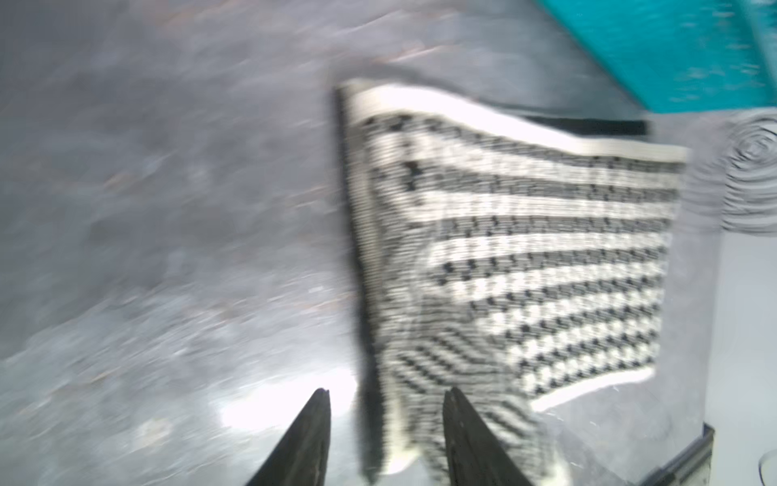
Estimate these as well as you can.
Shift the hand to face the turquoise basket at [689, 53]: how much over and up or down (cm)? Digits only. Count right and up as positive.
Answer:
(24.9, 11.9)
